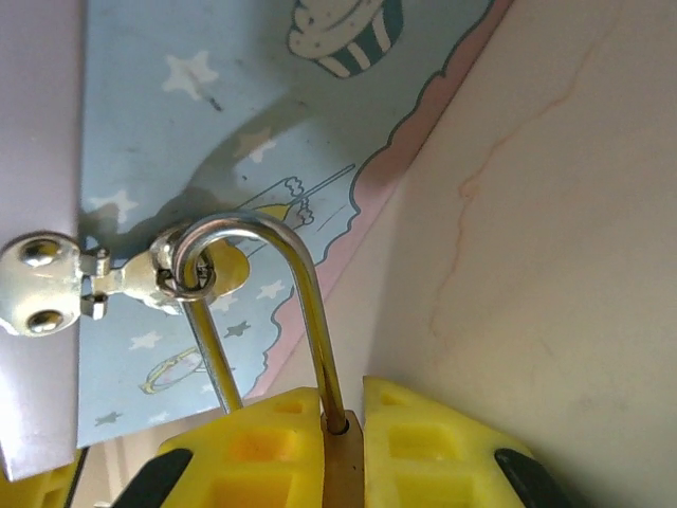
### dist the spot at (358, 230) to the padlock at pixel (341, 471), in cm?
5.0

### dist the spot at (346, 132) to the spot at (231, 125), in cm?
2.1

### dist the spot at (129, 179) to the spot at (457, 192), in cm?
5.6

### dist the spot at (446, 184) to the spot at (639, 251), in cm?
3.4

